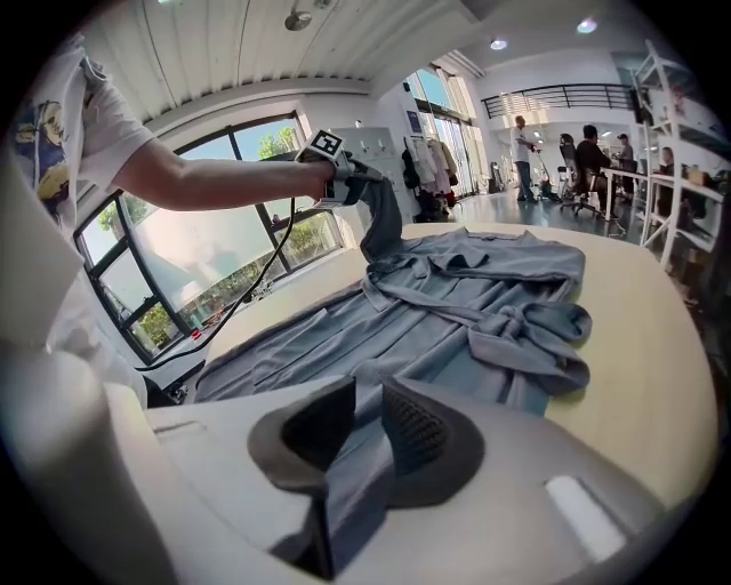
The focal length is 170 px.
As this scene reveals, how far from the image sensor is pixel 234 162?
0.694 feet

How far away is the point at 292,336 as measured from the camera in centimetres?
30.7

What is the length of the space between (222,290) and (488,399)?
2.747 meters

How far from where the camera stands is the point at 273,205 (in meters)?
1.974

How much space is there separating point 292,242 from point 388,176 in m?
1.598

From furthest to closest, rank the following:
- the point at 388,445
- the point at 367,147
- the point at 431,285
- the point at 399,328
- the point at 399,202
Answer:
1. the point at 399,202
2. the point at 367,147
3. the point at 431,285
4. the point at 399,328
5. the point at 388,445

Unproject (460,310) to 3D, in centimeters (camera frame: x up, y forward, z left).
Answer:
(-2.3, 21.2, -12.5)

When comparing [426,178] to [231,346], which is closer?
[231,346]

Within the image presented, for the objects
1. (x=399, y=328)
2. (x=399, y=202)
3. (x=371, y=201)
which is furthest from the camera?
(x=399, y=202)

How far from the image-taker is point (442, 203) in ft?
9.228

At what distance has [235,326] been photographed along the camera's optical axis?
0.449m

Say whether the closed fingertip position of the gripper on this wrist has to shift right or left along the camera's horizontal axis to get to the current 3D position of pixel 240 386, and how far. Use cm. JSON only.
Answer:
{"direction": "left", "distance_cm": 20.2}

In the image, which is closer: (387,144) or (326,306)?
(326,306)

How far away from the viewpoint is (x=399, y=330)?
23.9 centimetres

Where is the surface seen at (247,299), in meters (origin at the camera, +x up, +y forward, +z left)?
(-0.085, 1.918, 1.513)

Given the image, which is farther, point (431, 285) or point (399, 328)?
point (431, 285)

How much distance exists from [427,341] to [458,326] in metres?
0.046

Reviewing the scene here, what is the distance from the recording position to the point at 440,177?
2.614m

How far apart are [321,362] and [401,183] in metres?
2.565

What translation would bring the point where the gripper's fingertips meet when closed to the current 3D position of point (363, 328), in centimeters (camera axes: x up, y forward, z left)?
(-0.1, 15.4, -0.2)

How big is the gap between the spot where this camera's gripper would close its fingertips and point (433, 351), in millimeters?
106

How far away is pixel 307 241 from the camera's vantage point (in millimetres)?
2421

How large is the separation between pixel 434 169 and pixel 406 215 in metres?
1.104

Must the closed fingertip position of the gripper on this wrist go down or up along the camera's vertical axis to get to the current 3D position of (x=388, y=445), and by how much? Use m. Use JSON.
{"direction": "down", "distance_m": 0.075}

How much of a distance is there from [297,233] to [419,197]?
217.3 centimetres

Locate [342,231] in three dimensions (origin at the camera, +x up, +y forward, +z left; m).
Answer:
(0.924, 2.466, 0.371)

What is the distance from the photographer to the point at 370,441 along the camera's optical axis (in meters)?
0.125
